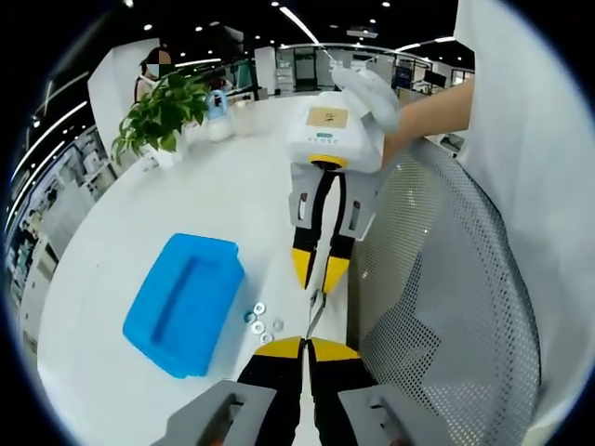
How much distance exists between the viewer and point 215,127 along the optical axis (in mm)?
588

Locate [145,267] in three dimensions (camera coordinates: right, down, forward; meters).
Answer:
(-0.306, 0.046, 0.272)

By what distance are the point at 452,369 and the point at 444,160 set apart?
22.4cm

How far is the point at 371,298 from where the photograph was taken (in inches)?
9.29

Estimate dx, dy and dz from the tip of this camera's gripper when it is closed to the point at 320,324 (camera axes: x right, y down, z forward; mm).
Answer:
(10, 36, 97)

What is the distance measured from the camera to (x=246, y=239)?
0.301 m

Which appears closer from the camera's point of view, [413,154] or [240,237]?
[413,154]

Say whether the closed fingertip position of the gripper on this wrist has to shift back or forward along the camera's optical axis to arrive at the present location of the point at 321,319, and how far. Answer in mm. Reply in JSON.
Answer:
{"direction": "forward", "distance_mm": 101}

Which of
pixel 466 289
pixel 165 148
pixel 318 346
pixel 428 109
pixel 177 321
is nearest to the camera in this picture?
pixel 318 346

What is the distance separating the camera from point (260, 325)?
0.699 ft

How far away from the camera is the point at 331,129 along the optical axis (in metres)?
0.104

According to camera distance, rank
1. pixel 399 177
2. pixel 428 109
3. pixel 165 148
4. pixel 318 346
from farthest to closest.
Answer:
pixel 165 148 > pixel 399 177 > pixel 428 109 > pixel 318 346

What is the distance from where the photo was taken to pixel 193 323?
210 millimetres

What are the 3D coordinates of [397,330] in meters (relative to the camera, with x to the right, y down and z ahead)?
(0.106, 0.105, 0.201)

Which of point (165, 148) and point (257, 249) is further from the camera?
point (165, 148)

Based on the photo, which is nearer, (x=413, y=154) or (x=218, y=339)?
(x=218, y=339)

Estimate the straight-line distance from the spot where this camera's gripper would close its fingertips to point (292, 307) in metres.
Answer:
0.116

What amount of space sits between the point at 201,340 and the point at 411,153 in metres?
0.349

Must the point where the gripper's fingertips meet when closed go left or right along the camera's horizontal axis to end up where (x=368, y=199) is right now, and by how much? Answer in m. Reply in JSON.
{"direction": "right", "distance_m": 0.051}

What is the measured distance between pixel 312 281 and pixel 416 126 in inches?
9.26

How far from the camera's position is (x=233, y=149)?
554mm

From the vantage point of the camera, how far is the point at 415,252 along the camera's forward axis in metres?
0.220

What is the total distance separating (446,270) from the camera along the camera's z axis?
0.167 metres

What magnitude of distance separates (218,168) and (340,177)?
430 millimetres

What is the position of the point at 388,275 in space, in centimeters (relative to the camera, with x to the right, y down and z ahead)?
(10.5, 4.3, 24.3)

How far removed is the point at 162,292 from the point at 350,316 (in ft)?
0.871

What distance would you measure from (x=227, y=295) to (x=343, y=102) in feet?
0.745
